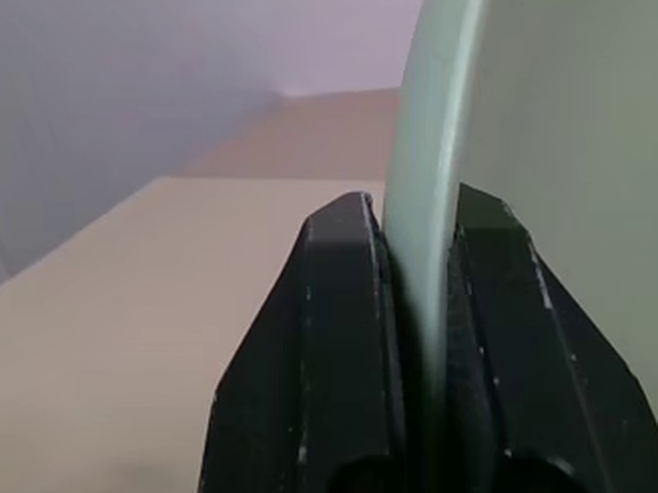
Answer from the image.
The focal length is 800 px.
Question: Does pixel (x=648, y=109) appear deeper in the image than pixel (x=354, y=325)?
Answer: yes

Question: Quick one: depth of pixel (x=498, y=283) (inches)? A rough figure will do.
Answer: 3 in

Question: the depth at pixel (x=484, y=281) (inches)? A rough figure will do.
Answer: 3 in

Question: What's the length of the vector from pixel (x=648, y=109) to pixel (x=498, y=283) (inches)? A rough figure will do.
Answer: 4 in

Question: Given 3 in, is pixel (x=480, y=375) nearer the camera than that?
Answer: yes

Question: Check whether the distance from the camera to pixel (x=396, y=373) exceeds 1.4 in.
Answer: yes

